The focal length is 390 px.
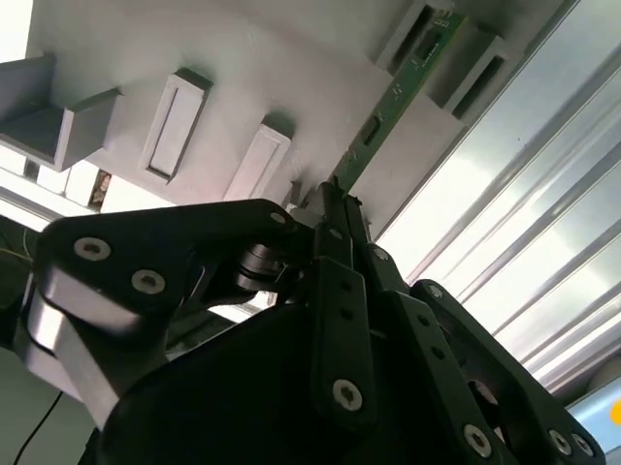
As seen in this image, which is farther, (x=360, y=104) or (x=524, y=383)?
(x=360, y=104)

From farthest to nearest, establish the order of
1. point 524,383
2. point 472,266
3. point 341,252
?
point 472,266
point 341,252
point 524,383

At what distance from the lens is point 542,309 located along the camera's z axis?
26.2 centimetres

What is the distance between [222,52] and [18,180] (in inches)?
6.15

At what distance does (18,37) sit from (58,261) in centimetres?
18.8

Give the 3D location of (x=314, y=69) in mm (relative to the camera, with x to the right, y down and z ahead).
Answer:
(3, -77, 185)

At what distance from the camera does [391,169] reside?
21.1 cm

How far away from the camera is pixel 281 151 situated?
19.6 centimetres

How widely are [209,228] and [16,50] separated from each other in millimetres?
181

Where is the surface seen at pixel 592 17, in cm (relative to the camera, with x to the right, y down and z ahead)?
(12.9, -9.7, 17.3)

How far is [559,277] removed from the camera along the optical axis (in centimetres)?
24.8

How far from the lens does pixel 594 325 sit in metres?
0.266

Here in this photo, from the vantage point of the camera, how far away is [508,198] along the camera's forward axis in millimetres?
221

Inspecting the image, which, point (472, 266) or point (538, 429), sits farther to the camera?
point (472, 266)

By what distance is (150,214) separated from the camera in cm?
9.1

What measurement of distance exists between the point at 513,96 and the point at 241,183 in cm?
14.7

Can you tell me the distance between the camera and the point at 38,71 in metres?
0.182

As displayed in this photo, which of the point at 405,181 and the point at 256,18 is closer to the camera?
the point at 256,18

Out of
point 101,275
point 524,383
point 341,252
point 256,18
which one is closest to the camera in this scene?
point 101,275

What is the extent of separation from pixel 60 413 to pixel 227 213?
1543 millimetres

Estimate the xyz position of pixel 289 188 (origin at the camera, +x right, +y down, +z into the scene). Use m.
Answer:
(-0.011, -0.023, 0.218)

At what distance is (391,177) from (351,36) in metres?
0.075

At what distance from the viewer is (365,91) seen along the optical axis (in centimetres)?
18.9
